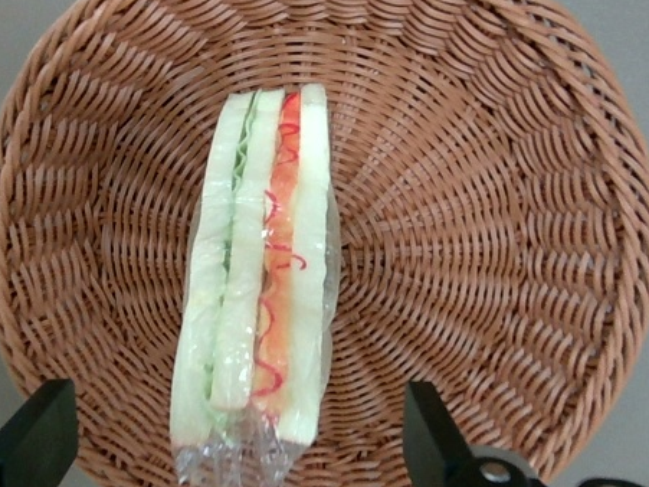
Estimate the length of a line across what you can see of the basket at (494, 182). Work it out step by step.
Physical size ≈ 29.0 cm
Edges: (0, 345), (627, 106)
Apparent size = √((627 − 0)² + (345 − 106)²) = 671 px
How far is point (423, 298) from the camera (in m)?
0.280
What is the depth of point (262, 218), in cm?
21.1
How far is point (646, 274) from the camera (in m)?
0.228
